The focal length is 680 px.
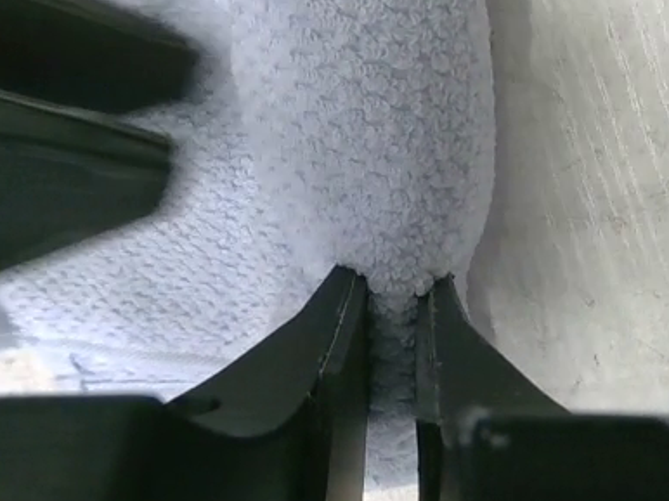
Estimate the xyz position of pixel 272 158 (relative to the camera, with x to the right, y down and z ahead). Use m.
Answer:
(-0.012, -0.019, 0.142)

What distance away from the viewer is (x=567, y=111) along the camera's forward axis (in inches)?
5.56

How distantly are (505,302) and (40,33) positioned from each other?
0.12 metres

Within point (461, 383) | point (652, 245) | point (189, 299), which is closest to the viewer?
point (461, 383)

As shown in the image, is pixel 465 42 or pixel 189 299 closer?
pixel 465 42

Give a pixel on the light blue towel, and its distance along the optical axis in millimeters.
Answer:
(370, 73), 124 millimeters

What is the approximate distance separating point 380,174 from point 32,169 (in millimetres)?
62

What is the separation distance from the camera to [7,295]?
228 millimetres

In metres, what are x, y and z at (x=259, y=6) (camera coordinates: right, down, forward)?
(-0.015, -0.048, 0.132)

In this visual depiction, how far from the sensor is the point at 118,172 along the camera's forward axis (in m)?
0.13

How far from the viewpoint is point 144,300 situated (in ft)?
0.68

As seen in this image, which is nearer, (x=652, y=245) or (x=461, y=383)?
(x=461, y=383)

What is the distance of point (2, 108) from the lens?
12.2cm

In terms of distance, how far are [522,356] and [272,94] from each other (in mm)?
89

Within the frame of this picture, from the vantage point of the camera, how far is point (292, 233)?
14.8cm

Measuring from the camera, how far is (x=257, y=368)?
91mm

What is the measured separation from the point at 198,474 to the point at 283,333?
0.06 m

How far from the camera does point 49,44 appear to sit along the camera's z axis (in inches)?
6.19
